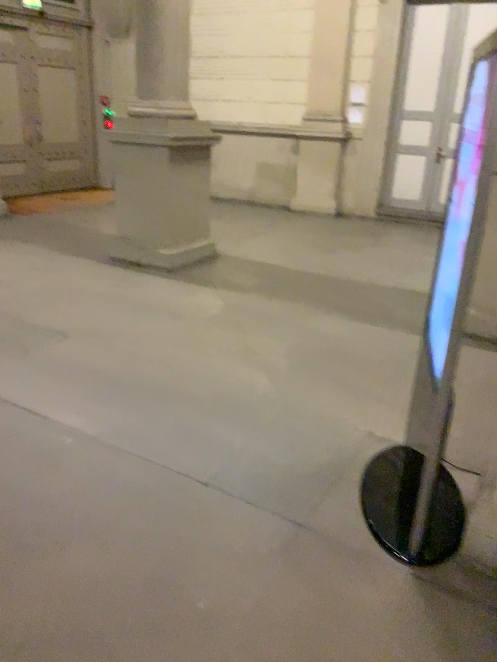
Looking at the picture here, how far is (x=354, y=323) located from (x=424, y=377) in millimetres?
1078

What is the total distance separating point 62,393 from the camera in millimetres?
3213

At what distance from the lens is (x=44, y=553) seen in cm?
205

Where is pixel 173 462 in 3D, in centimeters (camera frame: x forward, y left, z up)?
(262, 35, -66)

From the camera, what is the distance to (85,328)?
4.16m

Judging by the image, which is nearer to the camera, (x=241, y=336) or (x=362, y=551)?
(x=362, y=551)

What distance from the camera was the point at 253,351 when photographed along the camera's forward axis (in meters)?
3.91

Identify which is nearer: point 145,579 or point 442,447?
point 145,579

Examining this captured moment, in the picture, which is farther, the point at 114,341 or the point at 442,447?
the point at 114,341

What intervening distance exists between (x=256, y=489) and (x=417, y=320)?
269 centimetres

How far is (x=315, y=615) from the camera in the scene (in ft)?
6.08

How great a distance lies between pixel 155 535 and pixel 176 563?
172mm

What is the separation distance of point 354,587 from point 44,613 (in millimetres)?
1062

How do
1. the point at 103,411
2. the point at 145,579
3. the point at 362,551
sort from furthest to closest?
the point at 103,411 > the point at 362,551 > the point at 145,579

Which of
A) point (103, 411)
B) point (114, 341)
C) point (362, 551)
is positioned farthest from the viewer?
point (114, 341)

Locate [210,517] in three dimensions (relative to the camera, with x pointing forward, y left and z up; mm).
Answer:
(2279, 156, -799)

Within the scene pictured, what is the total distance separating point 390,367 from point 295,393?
802mm

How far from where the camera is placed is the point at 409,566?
208 cm

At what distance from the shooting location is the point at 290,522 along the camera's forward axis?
2.28 metres

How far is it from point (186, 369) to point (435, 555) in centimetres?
194

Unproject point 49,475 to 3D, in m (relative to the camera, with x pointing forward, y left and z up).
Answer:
(2.47, 0.89, -0.68)

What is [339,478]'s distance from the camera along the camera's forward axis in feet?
8.44

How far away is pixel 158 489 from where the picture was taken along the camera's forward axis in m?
2.44
